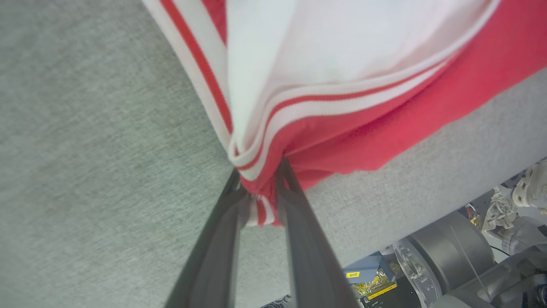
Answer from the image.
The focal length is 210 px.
Tell me how far it is between the garment seen at (384, 128) and pixel (423, 260). (in cm) Answer in JSON.
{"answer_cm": 40.4}
